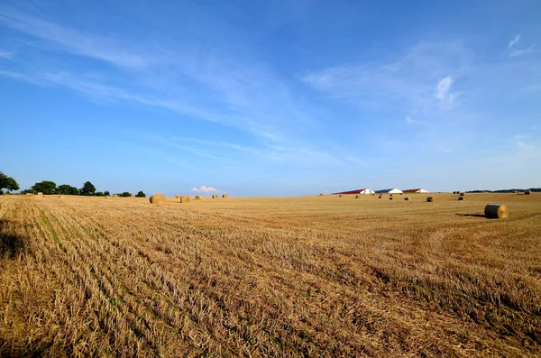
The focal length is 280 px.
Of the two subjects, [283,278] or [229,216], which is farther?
[229,216]

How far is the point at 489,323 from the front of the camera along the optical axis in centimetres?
464

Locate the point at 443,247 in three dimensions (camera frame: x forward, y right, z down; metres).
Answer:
(10.15, 6.18, 2.45)

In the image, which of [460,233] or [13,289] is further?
[460,233]

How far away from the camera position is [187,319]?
169 inches

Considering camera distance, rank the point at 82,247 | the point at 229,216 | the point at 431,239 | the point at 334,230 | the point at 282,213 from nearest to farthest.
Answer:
the point at 82,247
the point at 431,239
the point at 334,230
the point at 229,216
the point at 282,213

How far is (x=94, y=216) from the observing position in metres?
16.4

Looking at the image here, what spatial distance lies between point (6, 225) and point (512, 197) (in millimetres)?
67241

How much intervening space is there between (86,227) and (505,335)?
14.2 meters

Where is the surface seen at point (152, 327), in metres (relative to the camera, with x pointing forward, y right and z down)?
(4.02, -1.67, 2.11)

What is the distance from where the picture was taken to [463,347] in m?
3.90

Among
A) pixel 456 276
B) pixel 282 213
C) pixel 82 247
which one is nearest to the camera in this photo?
pixel 456 276

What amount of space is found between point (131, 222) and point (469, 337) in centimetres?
1460

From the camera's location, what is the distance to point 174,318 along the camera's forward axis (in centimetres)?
429

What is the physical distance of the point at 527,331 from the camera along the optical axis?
4402mm

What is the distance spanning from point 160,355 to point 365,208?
29.3 metres

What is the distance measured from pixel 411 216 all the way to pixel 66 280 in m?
21.2

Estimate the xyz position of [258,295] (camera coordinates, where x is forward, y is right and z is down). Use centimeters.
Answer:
(536, -23, 220)

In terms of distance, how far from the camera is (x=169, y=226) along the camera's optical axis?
13.7 metres

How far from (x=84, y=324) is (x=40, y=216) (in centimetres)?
1554

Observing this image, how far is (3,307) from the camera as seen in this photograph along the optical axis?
457 centimetres

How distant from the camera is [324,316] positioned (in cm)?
458

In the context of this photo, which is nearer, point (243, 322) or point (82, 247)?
point (243, 322)
